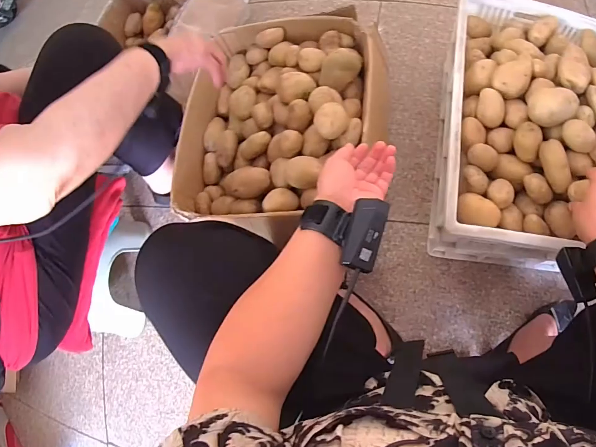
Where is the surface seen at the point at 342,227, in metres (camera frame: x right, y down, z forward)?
(0.045, 0.004, 0.390)

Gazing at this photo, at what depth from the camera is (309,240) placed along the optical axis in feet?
1.272

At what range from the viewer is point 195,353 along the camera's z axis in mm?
428

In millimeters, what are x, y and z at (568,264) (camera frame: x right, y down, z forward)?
(306, 42, 361)

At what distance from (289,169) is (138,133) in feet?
0.974

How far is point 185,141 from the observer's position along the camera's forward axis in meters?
0.703

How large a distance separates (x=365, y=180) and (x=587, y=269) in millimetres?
295

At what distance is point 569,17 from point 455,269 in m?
0.560

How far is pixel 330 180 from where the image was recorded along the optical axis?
42.9 centimetres

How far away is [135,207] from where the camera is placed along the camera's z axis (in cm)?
92.4

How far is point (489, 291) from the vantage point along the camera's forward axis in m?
0.693

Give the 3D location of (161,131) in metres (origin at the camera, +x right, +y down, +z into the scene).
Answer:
(-0.262, -0.172, 0.681)

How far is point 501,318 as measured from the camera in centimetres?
67.6

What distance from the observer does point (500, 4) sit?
1.839 feet

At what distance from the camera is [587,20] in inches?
19.95

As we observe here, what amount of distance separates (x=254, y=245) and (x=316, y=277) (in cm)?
10.3
